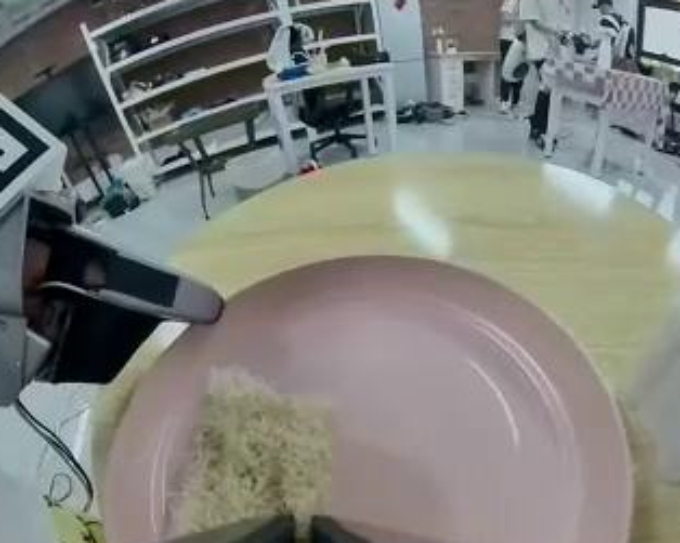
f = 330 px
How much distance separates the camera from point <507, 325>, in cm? 18.5 centimetres
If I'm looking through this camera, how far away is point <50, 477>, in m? 0.977 metres
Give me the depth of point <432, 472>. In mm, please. 136 millimetres
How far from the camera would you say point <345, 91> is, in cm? 288.5 centimetres
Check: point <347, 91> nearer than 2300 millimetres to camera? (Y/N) N
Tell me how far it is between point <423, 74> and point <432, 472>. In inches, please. 196.4 inches
